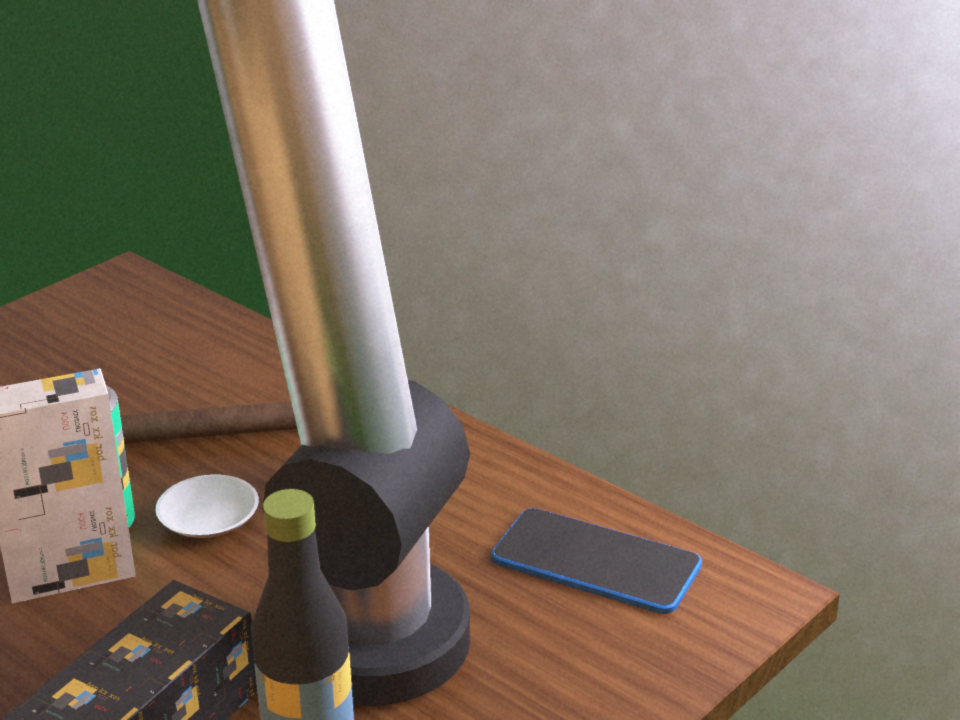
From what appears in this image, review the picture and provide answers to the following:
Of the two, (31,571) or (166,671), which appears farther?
(31,571)

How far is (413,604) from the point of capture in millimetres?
1164

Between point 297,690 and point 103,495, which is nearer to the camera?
point 297,690

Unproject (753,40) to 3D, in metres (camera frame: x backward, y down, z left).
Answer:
(-1.497, -0.292, -0.250)

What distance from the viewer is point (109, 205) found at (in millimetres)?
3312

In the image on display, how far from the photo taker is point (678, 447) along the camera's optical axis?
1772 millimetres

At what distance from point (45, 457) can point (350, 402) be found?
0.919ft

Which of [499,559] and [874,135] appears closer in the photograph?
[499,559]

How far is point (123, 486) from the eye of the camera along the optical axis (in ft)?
4.325

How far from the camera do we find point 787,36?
1.471m

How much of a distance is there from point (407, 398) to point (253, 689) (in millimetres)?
248

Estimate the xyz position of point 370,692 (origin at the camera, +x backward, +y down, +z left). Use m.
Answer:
(-1.152, 0.234, 0.077)

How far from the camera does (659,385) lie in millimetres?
1755

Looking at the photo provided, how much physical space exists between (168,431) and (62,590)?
21.1 centimetres

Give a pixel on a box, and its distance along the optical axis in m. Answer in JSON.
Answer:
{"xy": [60, 487], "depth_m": 1.228}

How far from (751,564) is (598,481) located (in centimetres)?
16.2

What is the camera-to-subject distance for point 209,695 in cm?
112.4

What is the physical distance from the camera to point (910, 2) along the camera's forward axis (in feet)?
4.511

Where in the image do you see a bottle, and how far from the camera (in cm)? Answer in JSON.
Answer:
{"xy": [299, 622], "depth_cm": 99.9}
